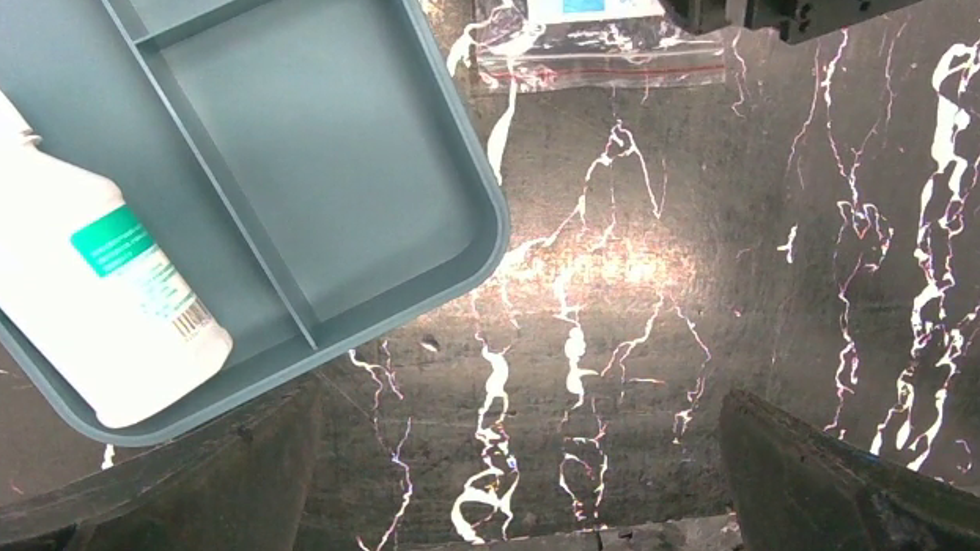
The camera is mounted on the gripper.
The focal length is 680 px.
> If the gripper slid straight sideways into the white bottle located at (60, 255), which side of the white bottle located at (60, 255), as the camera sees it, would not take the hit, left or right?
left
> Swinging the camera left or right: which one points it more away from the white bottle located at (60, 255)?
right
